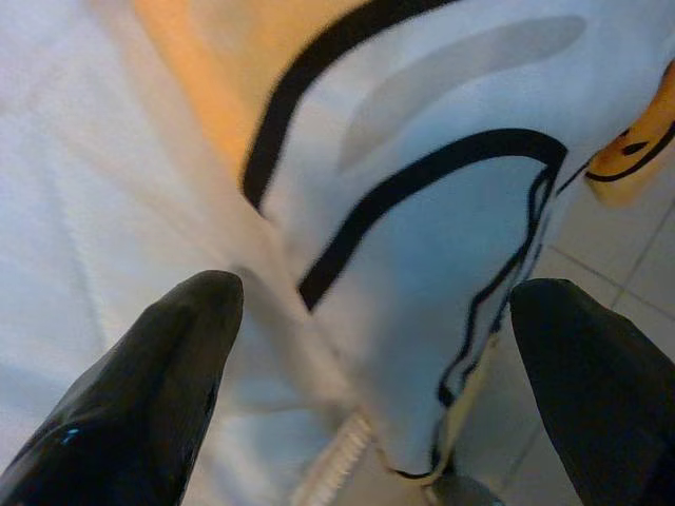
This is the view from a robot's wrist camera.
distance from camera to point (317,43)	82 millimetres.
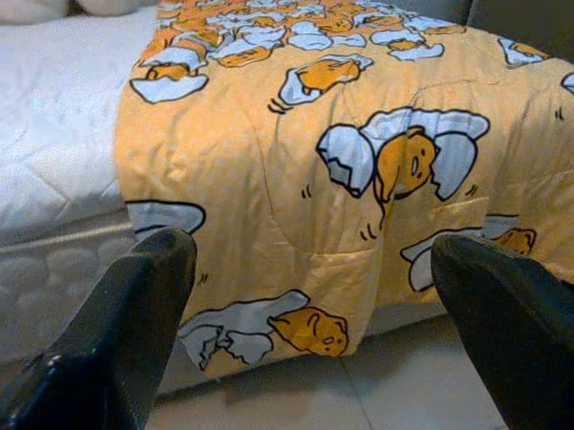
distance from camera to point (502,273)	73 millimetres.
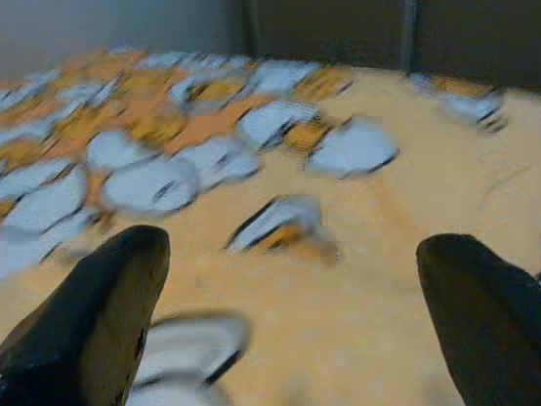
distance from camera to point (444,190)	405 millimetres.
